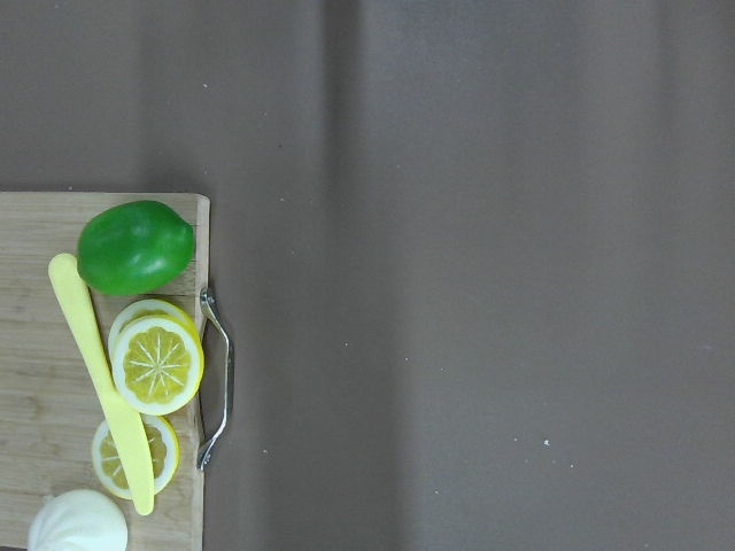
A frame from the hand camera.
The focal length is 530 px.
Find the distance between point [430, 201] and point [633, 466].
(A) 20.0 cm
(B) 12.5 cm
A
How far is point [631, 363] from me, looking through this camera?
(A) 16.3 cm
(B) 31.5 cm
(C) 61.0 cm
(D) 8.4 cm
B
What's the length of the vector from point [613, 480] to point [631, 363]?
(A) 4.8 cm
(B) 3.2 cm
(C) 10.7 cm
(D) 7.1 cm
D
Please compute the straight-line distance between point [678, 374] and point [267, 463].
(A) 12.2 cm
(B) 8.4 cm
(C) 17.8 cm
(D) 25.9 cm
D
What's the camera depth reading for point [267, 463]?
(A) 13.9 cm
(B) 21.9 cm
(C) 54.6 cm
(D) 34.6 cm
D
Report the depth value at point [678, 374].
(A) 31.2 cm
(B) 17.2 cm
(C) 56.6 cm
(D) 102.9 cm
A
Along the viewing direction, how far away is point [613, 480]?
(A) 47.8 cm
(B) 31.7 cm
B
I'd like the distance from the camera to point [430, 201].
(A) 49.5 cm
(B) 33.0 cm
B
